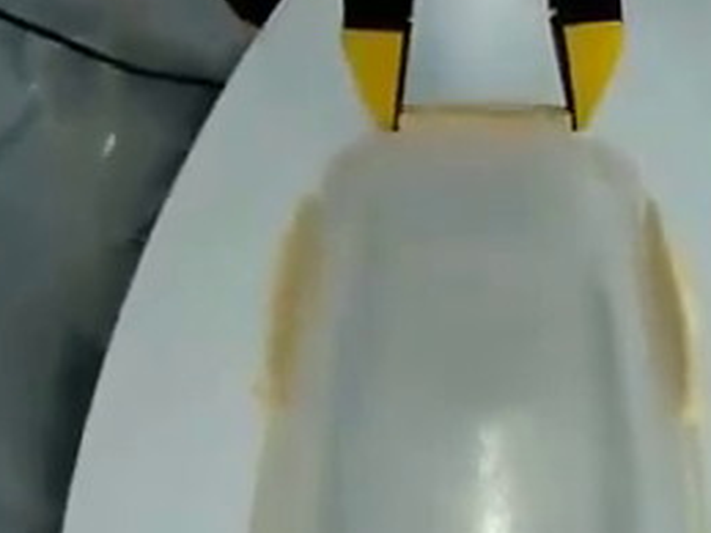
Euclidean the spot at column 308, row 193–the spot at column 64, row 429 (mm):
171
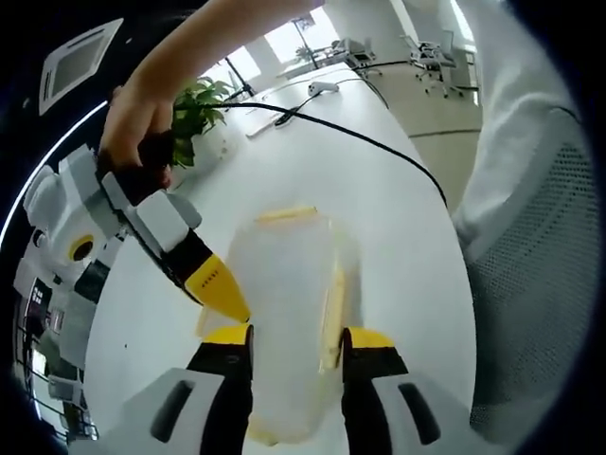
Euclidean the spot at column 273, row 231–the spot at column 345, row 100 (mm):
483
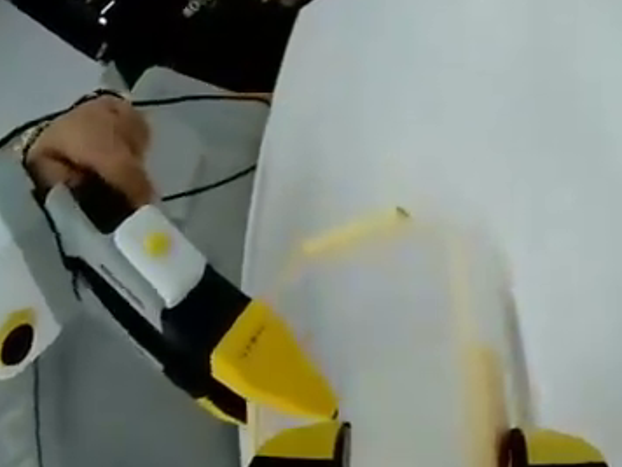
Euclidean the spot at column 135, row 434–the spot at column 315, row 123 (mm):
322
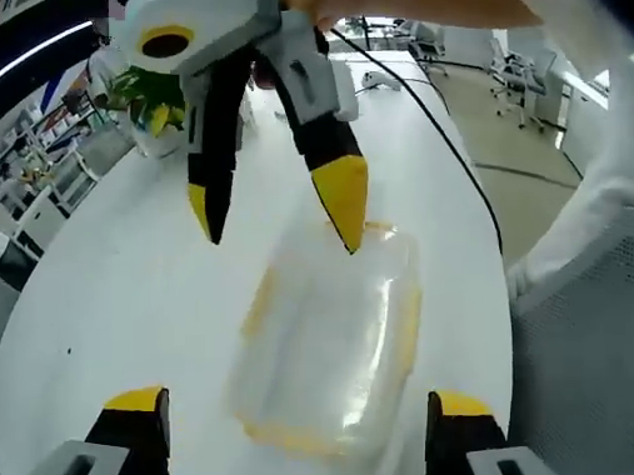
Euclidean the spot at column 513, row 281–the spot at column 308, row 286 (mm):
233
